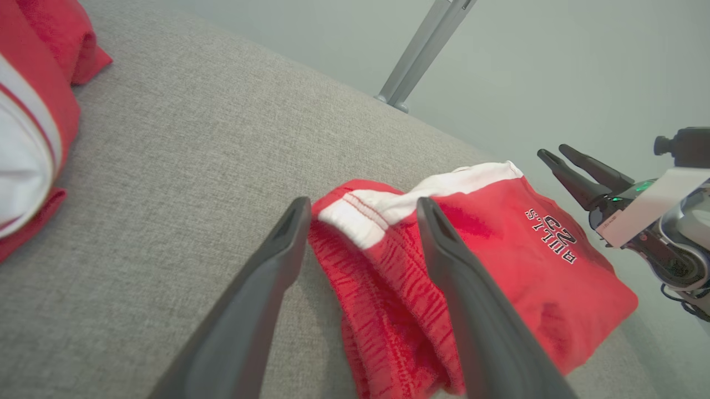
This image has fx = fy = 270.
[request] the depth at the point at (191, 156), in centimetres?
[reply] 14.5 centimetres
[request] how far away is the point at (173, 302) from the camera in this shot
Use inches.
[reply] 4.0 inches
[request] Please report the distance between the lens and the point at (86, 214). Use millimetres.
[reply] 106 millimetres
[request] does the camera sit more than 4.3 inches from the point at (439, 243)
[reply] No
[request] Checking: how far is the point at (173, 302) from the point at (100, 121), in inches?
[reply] 4.1 inches
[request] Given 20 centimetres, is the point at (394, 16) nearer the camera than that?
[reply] No
